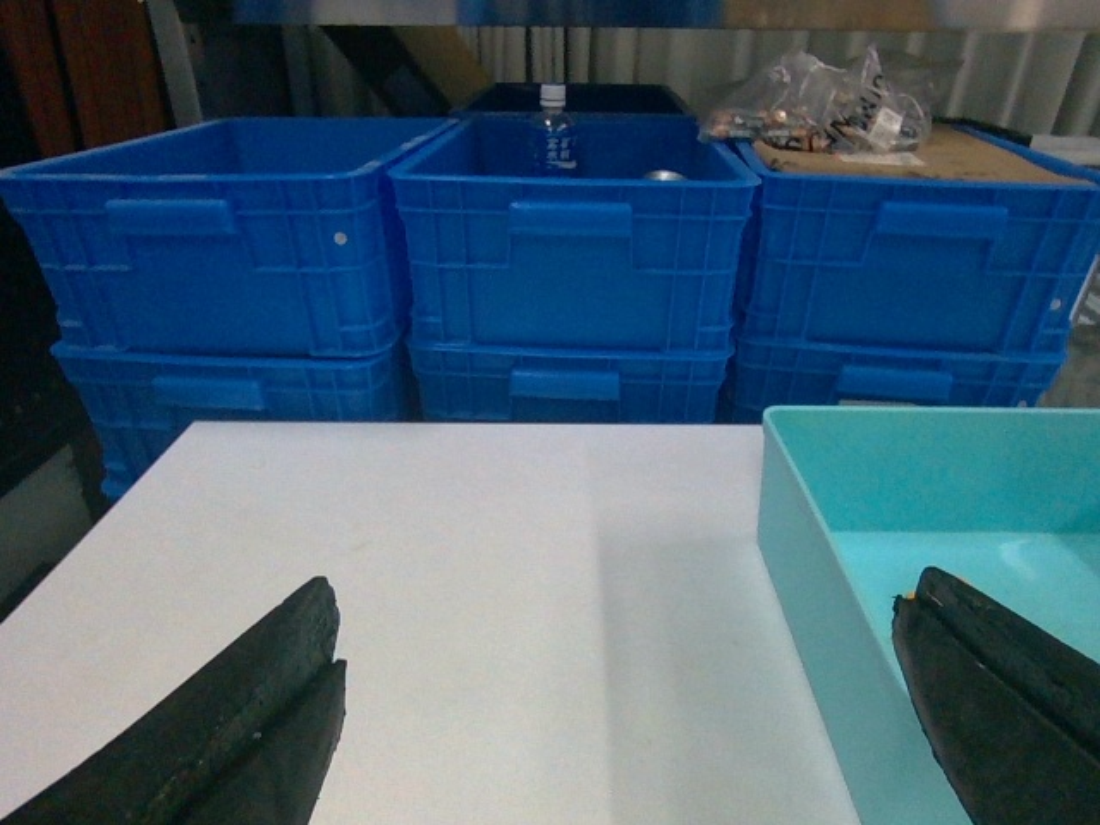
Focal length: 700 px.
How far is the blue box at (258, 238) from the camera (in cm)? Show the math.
Real span ≈ 30.6 cm
Opposite edges: (30, 238), (403, 238)
Span in the image = 403 - 30 = 373 px
Depth = focal length × real span / span in the image = 700 × 30.6 / 373 = 57.4 cm
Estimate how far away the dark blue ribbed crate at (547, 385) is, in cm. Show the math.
Real span ≈ 29.1 cm
Opposite edges: (418, 380), (717, 392)
Span in the image = √((717 - 418)² + (392 - 380)²) = 299 px
Depth = focal length × real span / span in the image = 700 × 29.1 / 299 = 68.1 cm
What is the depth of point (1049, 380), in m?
0.67
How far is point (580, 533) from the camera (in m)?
0.50
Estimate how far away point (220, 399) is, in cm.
63.1
